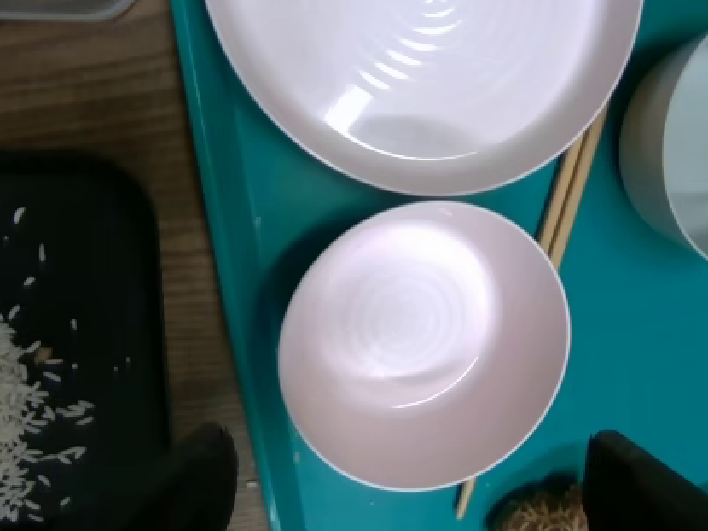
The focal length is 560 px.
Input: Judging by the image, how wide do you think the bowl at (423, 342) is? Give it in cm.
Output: It measures about 11.9 cm.
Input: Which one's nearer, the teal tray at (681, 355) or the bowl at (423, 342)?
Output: That would be the bowl.
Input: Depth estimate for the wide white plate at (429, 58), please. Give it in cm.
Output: 24.0 cm from the camera.
